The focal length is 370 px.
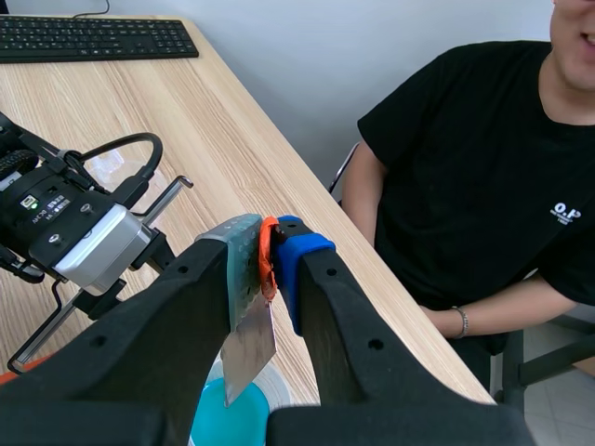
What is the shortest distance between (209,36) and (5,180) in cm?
74.6

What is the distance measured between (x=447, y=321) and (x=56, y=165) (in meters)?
0.636

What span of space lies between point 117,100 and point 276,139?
27.5cm

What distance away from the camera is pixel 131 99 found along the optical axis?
0.618m

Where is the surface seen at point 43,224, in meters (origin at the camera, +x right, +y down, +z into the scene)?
(-0.155, 0.002, 0.214)

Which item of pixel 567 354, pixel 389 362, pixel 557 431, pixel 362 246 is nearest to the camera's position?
pixel 389 362

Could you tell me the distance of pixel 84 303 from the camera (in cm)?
23.8

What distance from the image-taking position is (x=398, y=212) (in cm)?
72.2

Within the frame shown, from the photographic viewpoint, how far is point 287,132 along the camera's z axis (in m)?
1.028

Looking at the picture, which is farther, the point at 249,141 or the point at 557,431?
the point at 557,431

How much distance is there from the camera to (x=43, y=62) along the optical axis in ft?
1.997

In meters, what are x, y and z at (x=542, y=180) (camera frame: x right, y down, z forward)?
(0.379, -0.064, 0.570)

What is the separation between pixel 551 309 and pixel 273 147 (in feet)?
1.911

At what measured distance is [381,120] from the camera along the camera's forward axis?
2.378 feet

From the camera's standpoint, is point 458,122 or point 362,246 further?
point 458,122

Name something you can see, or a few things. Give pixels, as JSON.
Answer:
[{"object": "flat grey metal sheet", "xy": [249, 346]}]

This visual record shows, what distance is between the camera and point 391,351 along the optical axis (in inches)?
2.53

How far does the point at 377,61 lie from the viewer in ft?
2.786
